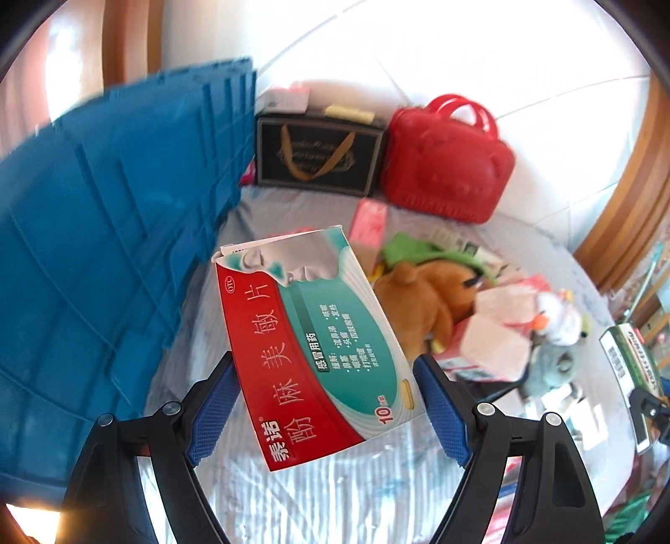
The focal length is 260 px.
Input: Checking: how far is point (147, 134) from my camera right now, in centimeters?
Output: 13 centimeters
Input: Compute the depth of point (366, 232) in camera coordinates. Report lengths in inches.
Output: 14 inches
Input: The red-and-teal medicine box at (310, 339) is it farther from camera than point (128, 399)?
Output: no
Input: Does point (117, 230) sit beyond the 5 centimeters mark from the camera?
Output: yes
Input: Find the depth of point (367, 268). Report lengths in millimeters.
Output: 359 millimeters
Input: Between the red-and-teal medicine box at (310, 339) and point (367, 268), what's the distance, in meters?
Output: 0.27 meters
